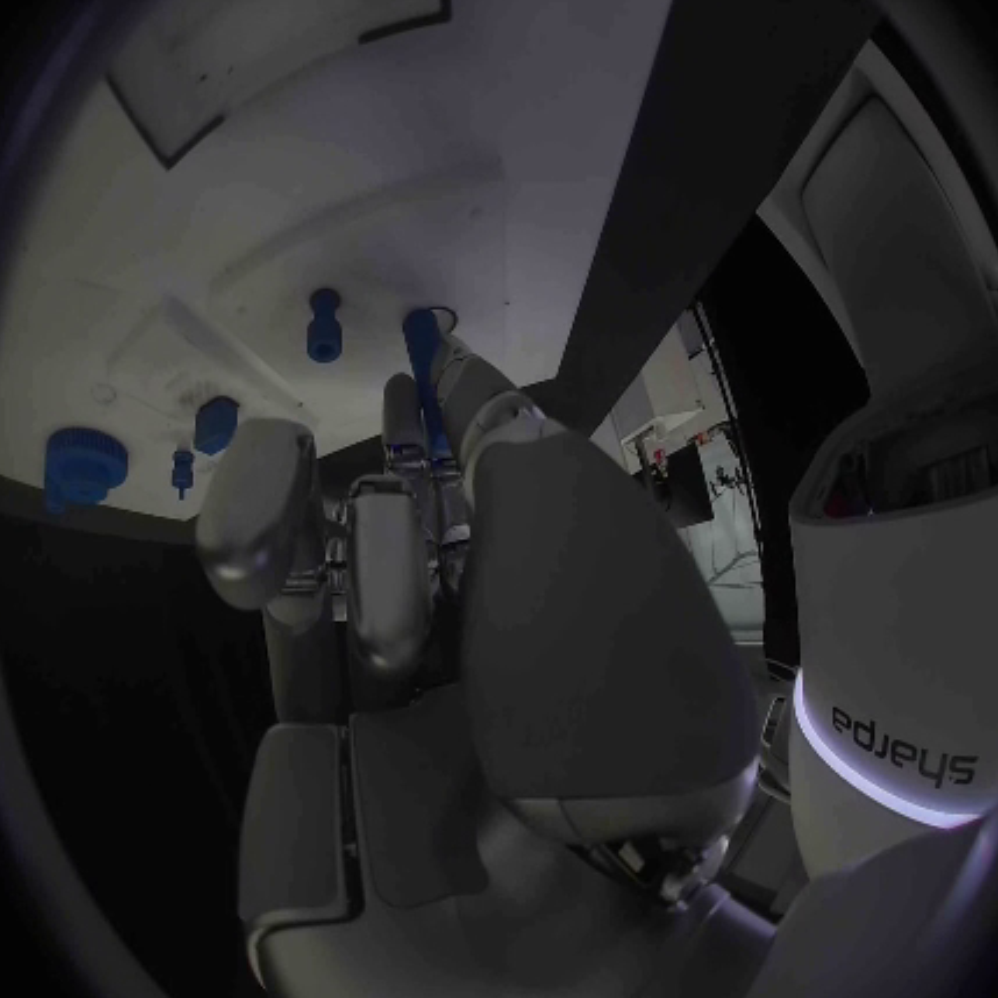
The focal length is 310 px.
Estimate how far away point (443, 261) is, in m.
0.107
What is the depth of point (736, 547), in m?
3.005
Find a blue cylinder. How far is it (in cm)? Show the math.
Position in the image: (324, 333)
Edges: (324, 289), (324, 361)
Apparent size = 361 − 289 = 72 px
True size ≈ 2.3 cm
Depth = focal length × true size ÷ apparent size = 310 × 2.3 ÷ 72 = 9.9 cm
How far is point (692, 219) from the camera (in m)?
0.121
